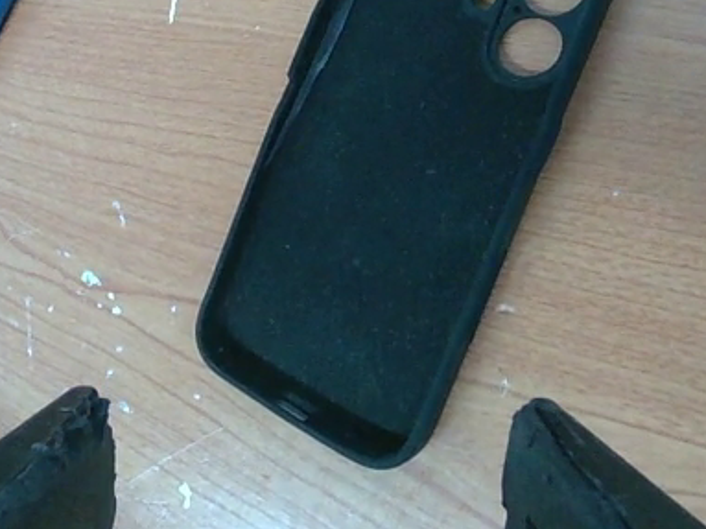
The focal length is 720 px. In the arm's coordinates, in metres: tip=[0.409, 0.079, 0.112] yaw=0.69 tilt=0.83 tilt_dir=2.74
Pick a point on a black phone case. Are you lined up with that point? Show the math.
Black phone case: at (404, 152)
Where the gripper would land, going straight down: (495, 383)
Error right in the image ≈ -0.019 m
Error up in the image ≈ 0.061 m
Image right, in the arm's axes = (cos(yaw), sin(yaw)) = (cos(0.69), sin(0.69)) = (0.771, 0.637)
Image up, in the arm's axes = (-sin(yaw), cos(yaw)) = (-0.637, 0.771)
Move = error right × image right + error up × image up = -0.019 × (0.771, 0.637) + 0.061 × (-0.637, 0.771) = (-0.054, 0.035) m
New position = tip + move = (0.409, 0.079) + (-0.054, 0.035) = (0.355, 0.114) m
Length of the move = √((-0.054)² + 0.035²) = 0.064 m
Lined up (within 0.02 m)? 0.064 ≥ 0.02, so no
